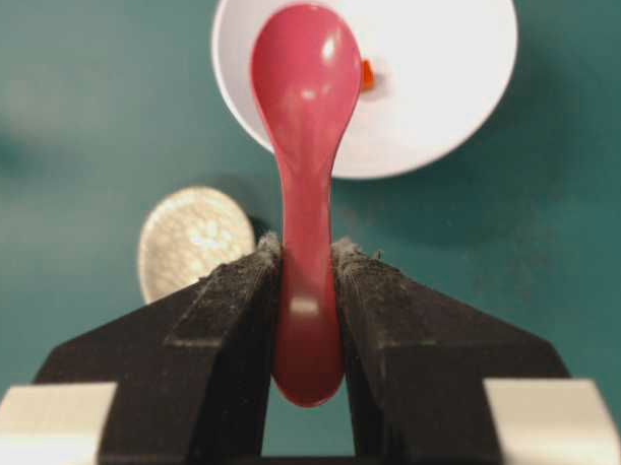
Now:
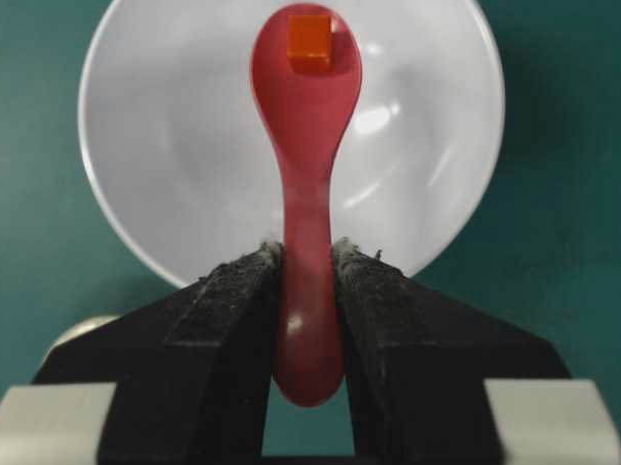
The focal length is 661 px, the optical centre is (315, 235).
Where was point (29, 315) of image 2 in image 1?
[135, 198]
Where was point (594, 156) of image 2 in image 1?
[575, 123]
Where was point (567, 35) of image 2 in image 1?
[563, 35]
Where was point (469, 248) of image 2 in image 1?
[474, 180]
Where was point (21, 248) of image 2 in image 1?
[135, 149]
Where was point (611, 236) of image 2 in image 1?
[584, 182]
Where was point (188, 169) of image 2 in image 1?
hidden
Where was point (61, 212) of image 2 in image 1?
[168, 127]
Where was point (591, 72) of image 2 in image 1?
[578, 63]
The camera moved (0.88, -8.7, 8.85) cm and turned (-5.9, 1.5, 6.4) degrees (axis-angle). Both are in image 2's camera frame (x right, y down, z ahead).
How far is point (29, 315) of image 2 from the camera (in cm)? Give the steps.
Match in image 1: (135, 198)
Lens distortion: small
Without the rotation = (135, 198) rotated by (5.9, -1.5, -6.4) degrees = (108, 150)
Disparity in y = 150 - 315 = -165 px
Pixels from centre = 150 - 235 = -85 px
Depth = (focal length * move down - pixels from centre * move ahead) / disparity = (661 * (-8.7) - (-85) * 8.85) / (-165) = (-5750.7 - (-752.25)) / (-165) = -4998.45 / (-165) = 30.3 cm
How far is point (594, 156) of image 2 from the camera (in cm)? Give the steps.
Match in image 1: (575, 123)
Lens distortion: small
Without the rotation = (575, 123) rotated by (5.9, -1.5, -6.4) degrees = (543, 25)
Disparity in y = 25 - 156 = -131 px
Pixels from centre = 25 - 235 = -210 px
Depth = (focal length * move down - pixels from centre * move ahead) / disparity = (661 * (-8.7) - (-210) * 8.85) / (-131) = (-5750.7 - (-1858.5)) / (-131) = -3892.2 / (-131) = 29.7 cm
